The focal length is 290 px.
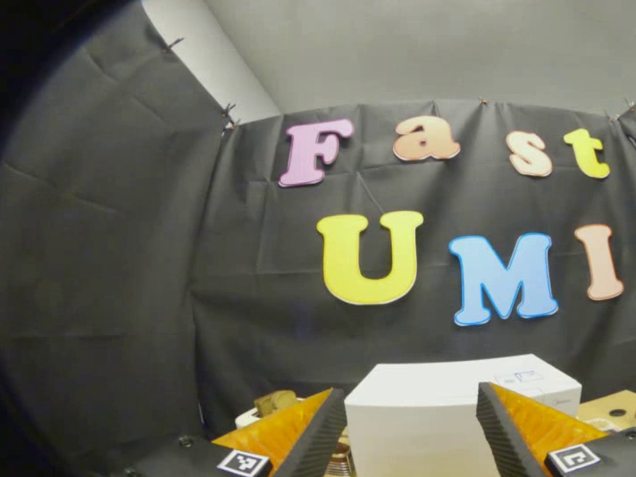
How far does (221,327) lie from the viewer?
93.9 centimetres

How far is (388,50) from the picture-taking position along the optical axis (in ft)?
6.48

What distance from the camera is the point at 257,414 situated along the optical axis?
55.9cm

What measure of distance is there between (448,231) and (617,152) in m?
1.06

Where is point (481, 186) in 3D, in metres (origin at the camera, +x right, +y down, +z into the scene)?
(0.579, -0.232, 0.899)

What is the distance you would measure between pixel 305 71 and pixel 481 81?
1644mm

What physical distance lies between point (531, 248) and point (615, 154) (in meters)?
0.84

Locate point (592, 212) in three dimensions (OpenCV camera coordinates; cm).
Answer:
(102.0, -15.2, 70.9)

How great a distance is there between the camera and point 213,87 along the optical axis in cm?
186.8

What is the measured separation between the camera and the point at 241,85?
2246 millimetres

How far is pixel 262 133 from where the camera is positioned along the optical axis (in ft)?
4.26

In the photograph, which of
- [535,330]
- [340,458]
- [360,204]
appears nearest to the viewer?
[340,458]

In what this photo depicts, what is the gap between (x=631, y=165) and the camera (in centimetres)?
65.3

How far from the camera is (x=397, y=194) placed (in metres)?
0.99

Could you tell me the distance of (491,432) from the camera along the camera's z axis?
0.259ft

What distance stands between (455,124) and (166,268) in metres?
1.30

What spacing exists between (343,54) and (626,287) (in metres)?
2.81

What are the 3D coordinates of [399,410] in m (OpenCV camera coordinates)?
(0.116, 0.330, 0.387)

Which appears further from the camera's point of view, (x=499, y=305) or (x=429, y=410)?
(x=499, y=305)

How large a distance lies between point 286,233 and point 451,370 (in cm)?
74.1

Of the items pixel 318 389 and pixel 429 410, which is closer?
pixel 429 410

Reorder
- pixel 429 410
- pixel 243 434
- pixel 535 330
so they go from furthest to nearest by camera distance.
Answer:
pixel 535 330 > pixel 429 410 > pixel 243 434

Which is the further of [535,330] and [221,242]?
[221,242]
